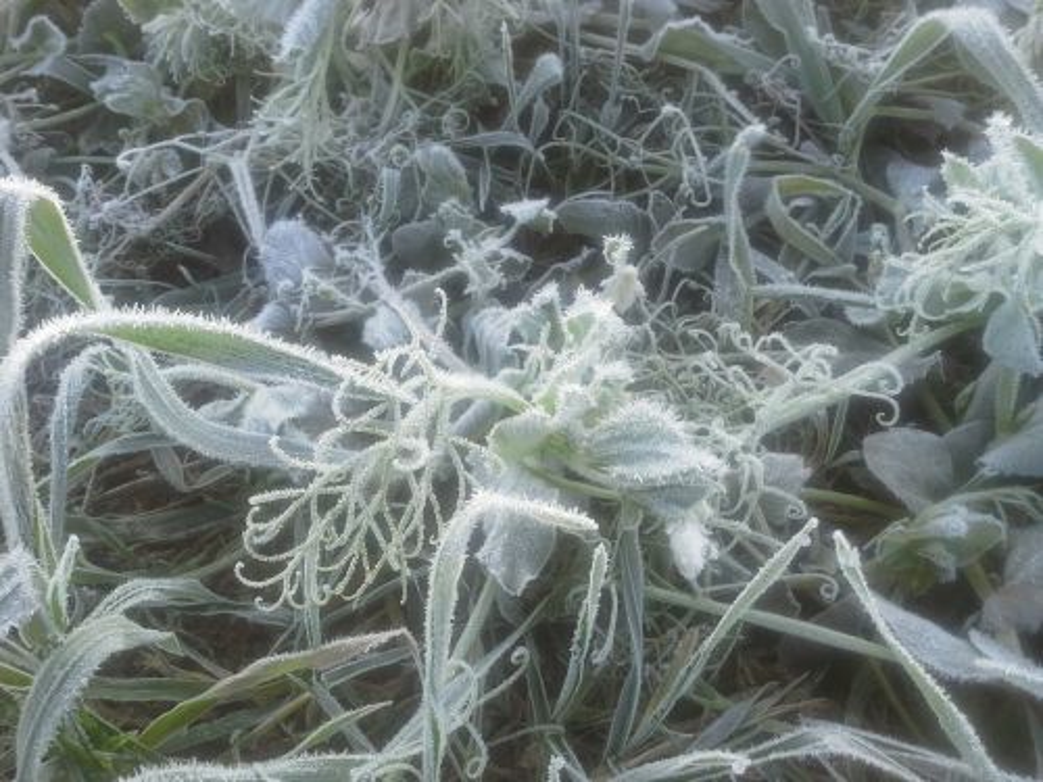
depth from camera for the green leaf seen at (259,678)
It's about 55.6 centimeters away.
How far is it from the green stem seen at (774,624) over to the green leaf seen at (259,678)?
Approximately 15.5 centimeters.
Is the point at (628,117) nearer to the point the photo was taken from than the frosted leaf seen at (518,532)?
Nope.
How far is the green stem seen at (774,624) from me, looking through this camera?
57.7 centimeters, roughly.
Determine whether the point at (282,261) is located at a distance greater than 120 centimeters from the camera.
Nope.
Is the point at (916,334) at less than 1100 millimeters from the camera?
Yep.
